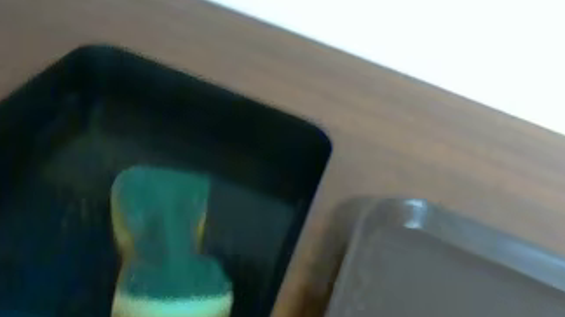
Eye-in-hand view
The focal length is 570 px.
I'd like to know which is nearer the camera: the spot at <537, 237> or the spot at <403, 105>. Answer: The spot at <537, 237> is closest.
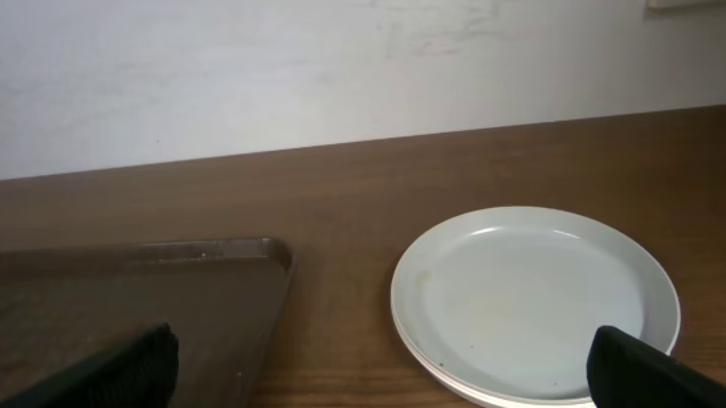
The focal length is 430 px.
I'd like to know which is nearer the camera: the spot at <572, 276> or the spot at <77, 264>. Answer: The spot at <572, 276> is closest.
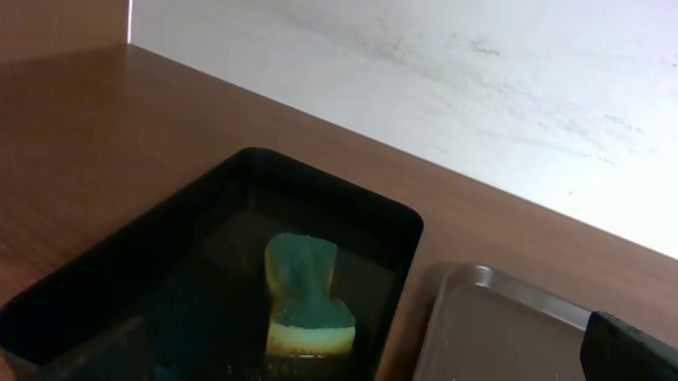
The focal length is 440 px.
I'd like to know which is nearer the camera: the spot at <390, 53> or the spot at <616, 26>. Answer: The spot at <616, 26> is closest.
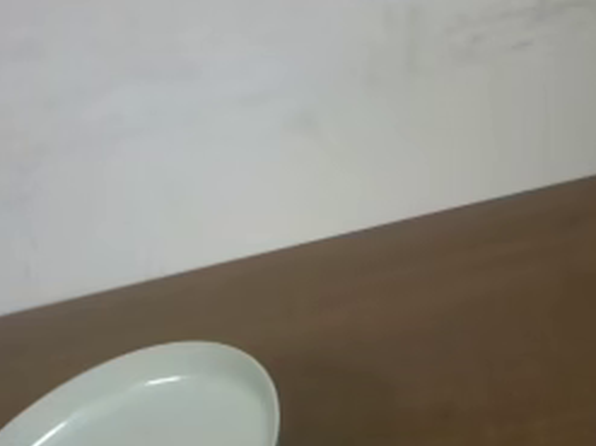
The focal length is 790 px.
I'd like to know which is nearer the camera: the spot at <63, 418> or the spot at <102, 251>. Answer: The spot at <63, 418> is closest.
